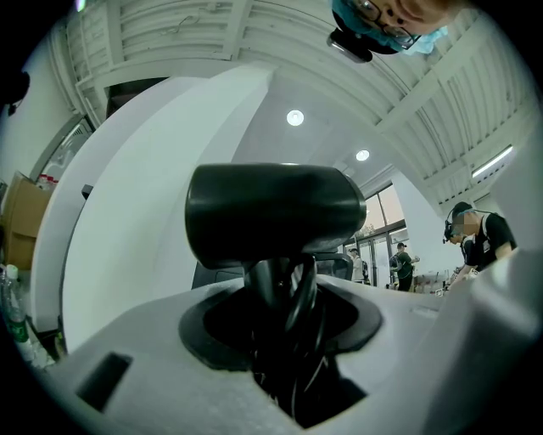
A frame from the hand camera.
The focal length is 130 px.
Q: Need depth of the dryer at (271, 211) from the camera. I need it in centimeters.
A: 7.6
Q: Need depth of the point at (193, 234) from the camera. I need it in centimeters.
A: 6.8
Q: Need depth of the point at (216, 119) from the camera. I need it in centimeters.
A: 25.9
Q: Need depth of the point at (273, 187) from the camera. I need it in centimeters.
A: 7.9
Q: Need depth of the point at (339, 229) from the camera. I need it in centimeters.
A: 9.0
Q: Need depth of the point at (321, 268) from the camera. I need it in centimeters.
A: 74.7
